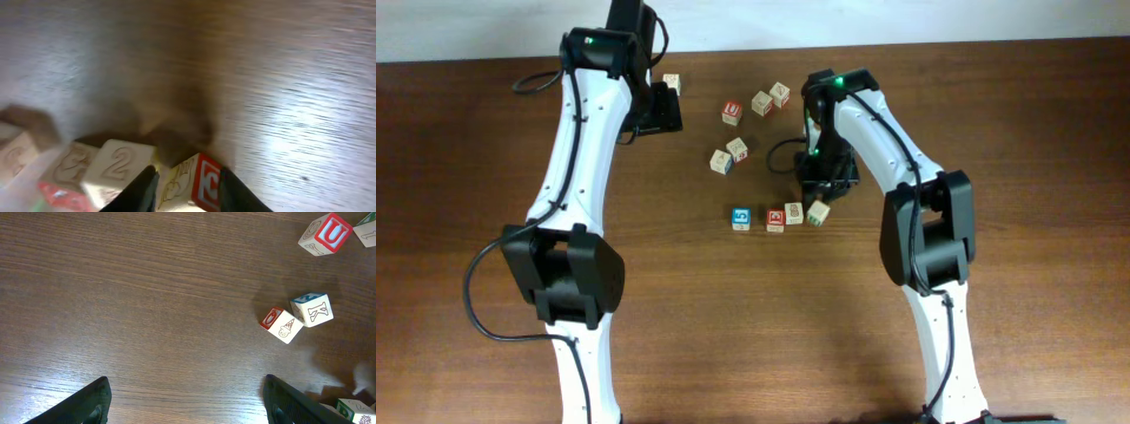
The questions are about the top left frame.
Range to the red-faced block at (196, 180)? Approximately 8.9 centimetres.
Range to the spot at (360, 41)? Approximately 6.1 centimetres.
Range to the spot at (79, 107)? Approximately 10.6 centimetres.
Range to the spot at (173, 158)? Approximately 11.7 centimetres.
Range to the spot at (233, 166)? Approximately 11.1 centimetres.
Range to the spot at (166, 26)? Approximately 7.0 centimetres.
